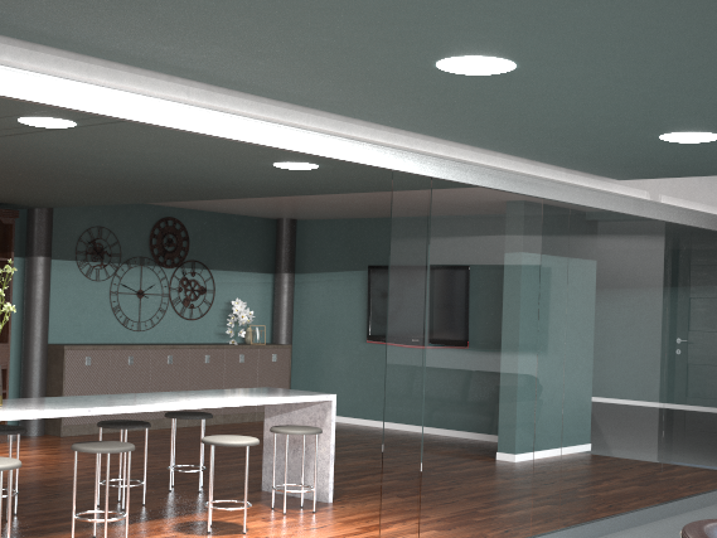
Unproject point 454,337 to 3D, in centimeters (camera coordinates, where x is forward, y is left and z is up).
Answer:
(529, -45, -32)

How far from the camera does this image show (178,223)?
38.0 feet

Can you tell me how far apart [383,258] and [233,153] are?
6210 mm

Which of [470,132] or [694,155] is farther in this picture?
[694,155]

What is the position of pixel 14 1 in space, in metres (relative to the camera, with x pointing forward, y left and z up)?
(2.93, 0.89, 0.69)

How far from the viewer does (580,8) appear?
2782 mm

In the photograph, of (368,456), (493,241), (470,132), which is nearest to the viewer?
(470,132)

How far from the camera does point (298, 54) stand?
135 inches

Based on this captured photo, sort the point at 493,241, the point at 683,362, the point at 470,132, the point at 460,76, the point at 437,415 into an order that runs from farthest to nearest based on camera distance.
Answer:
1. the point at 683,362
2. the point at 493,241
3. the point at 437,415
4. the point at 470,132
5. the point at 460,76

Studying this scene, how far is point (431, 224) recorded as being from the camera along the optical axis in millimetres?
5145

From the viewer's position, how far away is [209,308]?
469 inches

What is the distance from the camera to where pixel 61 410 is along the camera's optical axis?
561cm

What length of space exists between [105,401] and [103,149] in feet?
4.58

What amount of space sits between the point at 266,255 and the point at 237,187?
5168 millimetres

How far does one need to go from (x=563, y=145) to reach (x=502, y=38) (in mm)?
2005

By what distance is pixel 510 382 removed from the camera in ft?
18.6

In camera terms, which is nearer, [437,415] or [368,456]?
[437,415]

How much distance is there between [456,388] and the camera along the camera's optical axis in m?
5.31

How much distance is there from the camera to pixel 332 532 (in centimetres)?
624

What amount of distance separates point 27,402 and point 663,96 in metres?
3.72

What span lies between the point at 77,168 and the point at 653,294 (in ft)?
11.8

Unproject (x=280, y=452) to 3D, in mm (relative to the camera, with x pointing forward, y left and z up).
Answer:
(7451, 522, -1231)

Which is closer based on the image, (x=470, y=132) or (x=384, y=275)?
(x=470, y=132)
